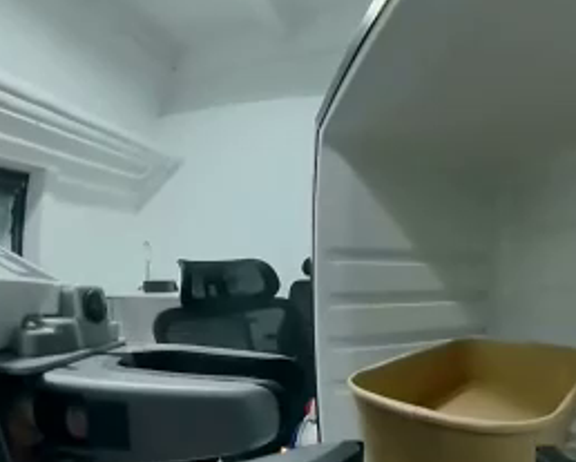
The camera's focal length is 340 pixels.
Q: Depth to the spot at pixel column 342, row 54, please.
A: 292.0cm
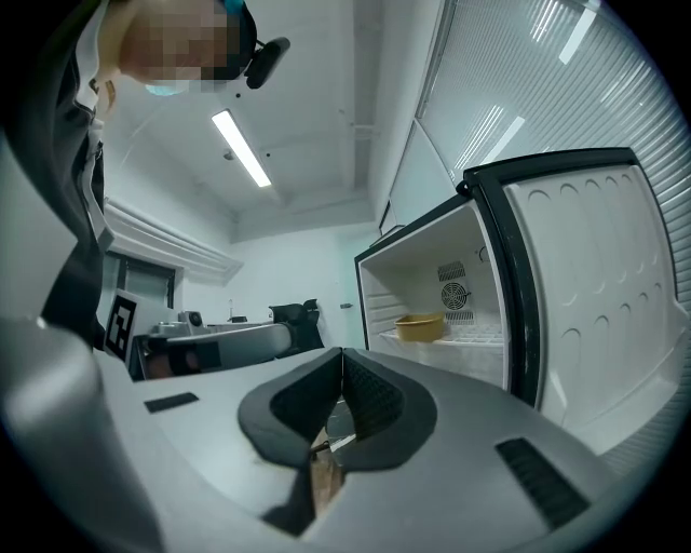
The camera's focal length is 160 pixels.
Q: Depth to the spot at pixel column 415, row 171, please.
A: 126.2cm
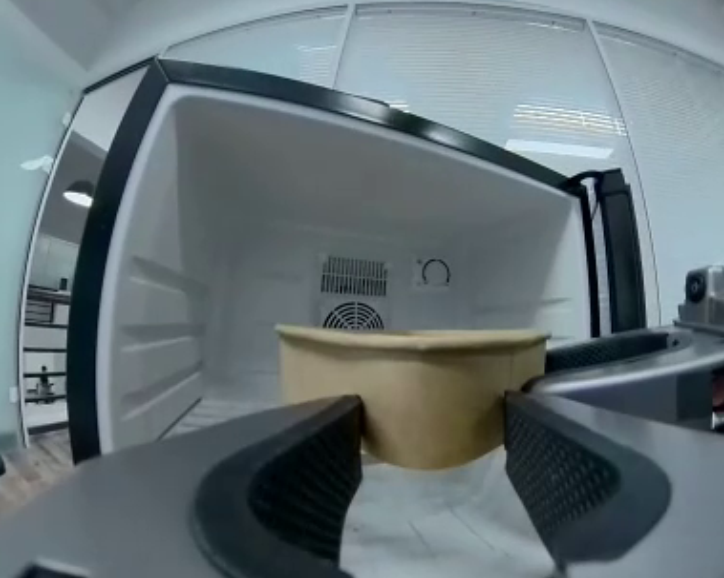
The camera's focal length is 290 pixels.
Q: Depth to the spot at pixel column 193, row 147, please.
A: 19.0cm
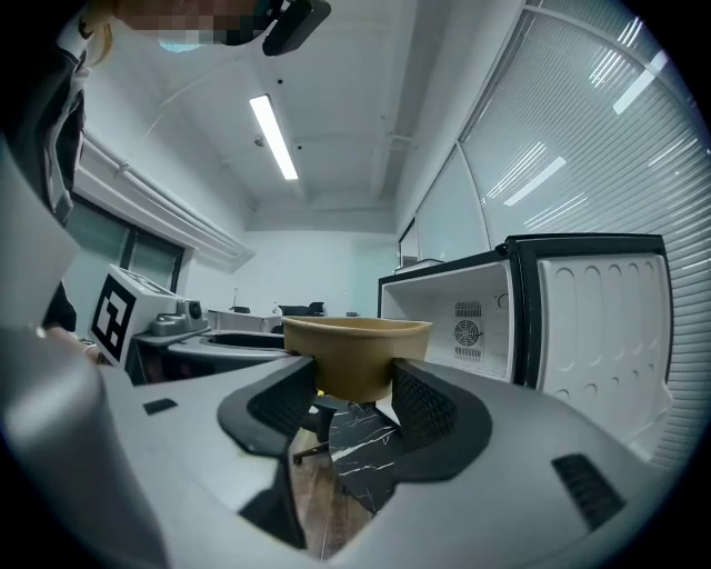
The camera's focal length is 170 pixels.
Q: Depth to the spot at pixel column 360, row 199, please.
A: 326.0cm
